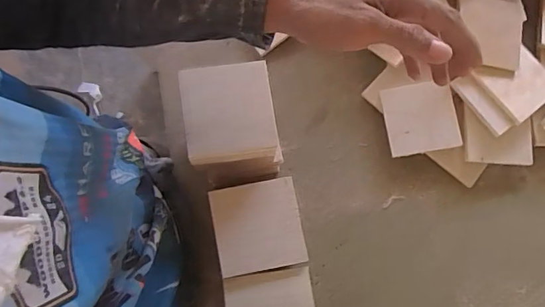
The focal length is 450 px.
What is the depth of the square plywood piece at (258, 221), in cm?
53.8
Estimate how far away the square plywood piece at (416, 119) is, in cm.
67.1
